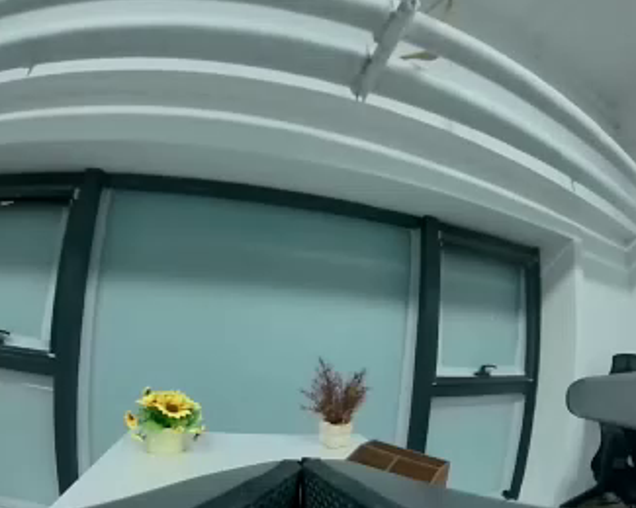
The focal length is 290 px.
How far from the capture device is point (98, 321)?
3.583ft

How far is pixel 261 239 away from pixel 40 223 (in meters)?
1.085

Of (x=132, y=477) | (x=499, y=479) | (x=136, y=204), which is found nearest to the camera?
(x=132, y=477)

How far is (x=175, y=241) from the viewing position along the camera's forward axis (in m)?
1.278

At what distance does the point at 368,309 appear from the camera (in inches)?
57.28

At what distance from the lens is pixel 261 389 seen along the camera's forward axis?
1214 millimetres

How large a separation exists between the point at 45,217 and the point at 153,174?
57.1 cm

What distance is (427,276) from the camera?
4.930ft

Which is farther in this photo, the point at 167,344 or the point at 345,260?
the point at 345,260

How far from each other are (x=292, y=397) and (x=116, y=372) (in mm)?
809

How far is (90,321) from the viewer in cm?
107.8

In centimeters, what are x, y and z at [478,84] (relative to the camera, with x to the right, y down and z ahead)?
(64.0, -70.1, 108.9)

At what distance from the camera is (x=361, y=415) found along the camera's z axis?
1.308 meters

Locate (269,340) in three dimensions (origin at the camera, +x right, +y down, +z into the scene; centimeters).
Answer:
(-22.1, 39.0, 128.1)

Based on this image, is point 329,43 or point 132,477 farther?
point 329,43

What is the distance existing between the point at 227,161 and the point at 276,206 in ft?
1.135

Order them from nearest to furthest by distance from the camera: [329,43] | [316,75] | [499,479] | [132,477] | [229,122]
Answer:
[132,477] → [329,43] → [316,75] → [229,122] → [499,479]

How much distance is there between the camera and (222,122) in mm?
1121

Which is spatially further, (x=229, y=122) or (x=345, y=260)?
(x=345, y=260)

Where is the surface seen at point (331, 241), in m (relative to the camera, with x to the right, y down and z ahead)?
(0.068, -0.064, 1.490)

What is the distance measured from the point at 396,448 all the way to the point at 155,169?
139.4 cm

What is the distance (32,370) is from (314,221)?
1.503 metres

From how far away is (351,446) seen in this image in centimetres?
81.2
